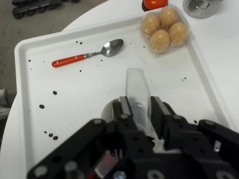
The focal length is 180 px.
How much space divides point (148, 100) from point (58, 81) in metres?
0.322

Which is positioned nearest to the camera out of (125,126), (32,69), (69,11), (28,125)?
(125,126)

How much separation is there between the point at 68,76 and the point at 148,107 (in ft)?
1.043

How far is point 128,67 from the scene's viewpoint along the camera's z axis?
1.497 feet

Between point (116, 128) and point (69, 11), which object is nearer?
point (116, 128)

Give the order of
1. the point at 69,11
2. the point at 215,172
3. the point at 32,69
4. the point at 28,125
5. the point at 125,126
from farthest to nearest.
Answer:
the point at 69,11
the point at 32,69
the point at 28,125
the point at 125,126
the point at 215,172

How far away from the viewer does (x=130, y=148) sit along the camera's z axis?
9.2 cm

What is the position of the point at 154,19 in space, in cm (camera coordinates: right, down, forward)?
(8.1, -16.5, 44.0)

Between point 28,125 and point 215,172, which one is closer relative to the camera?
point 215,172

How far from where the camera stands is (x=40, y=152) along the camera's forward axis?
1.290ft

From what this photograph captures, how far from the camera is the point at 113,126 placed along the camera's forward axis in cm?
12.7

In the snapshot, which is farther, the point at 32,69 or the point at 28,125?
the point at 32,69

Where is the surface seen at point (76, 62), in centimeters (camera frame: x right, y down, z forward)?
(-11.0, -7.1, 46.3)

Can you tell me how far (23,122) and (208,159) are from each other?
1.333 feet

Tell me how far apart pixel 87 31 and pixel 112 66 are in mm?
118

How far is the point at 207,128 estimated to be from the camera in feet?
0.399

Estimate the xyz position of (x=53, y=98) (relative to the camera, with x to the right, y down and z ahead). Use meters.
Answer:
(-0.160, 0.021, 0.433)

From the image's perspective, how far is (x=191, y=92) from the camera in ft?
1.422

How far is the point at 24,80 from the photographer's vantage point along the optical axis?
44.1 cm

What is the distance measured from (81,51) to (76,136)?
0.395 meters

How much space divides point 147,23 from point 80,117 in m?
0.273

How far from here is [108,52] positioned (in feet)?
1.514

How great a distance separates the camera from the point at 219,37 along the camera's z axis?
19.40 inches
